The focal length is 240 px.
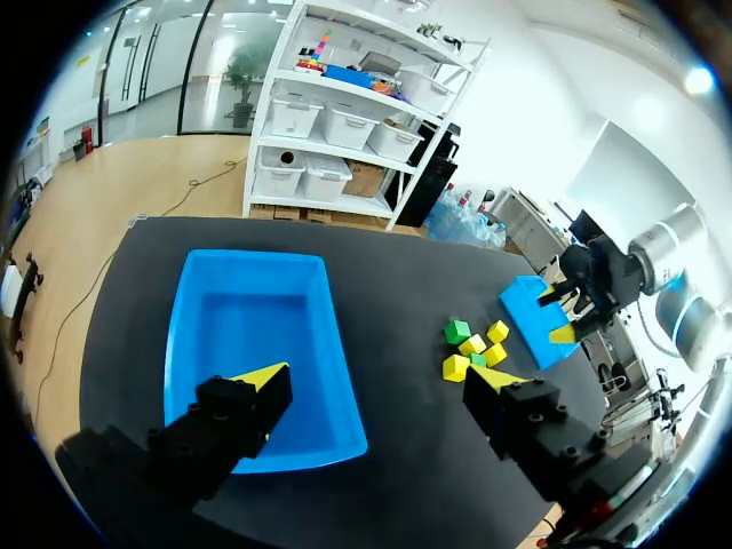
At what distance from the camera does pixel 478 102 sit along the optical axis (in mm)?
1672

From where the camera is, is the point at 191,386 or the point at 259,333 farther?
the point at 259,333

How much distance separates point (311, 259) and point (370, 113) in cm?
156.6

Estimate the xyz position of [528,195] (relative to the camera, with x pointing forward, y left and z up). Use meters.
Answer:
(2.765, -2.148, 1.198)

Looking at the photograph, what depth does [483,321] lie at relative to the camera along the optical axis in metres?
0.458

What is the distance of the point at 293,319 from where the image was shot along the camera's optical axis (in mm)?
298

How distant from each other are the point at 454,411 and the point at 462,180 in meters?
2.573

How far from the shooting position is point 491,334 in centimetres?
42.2

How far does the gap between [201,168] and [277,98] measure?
1.065 meters

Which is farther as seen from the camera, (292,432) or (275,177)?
(275,177)

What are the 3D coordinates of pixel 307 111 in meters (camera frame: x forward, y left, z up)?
(1.051, 0.385, 0.927)

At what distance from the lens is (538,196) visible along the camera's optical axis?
2.817 meters

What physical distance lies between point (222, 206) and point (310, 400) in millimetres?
1586

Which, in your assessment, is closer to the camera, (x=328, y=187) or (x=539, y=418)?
(x=539, y=418)

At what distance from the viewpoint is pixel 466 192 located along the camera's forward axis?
2.505 metres

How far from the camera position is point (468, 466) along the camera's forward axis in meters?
0.240

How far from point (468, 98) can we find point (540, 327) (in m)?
2.184

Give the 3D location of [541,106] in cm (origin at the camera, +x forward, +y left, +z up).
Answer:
(171.1, -187.2, 196.7)

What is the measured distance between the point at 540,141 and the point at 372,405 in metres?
3.298

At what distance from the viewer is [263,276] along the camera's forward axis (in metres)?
0.278

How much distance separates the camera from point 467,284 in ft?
1.714

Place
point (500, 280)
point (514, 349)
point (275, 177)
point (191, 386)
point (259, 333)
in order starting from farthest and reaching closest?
point (275, 177) > point (500, 280) > point (514, 349) > point (259, 333) > point (191, 386)

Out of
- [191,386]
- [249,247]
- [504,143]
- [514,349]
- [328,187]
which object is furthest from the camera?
[504,143]
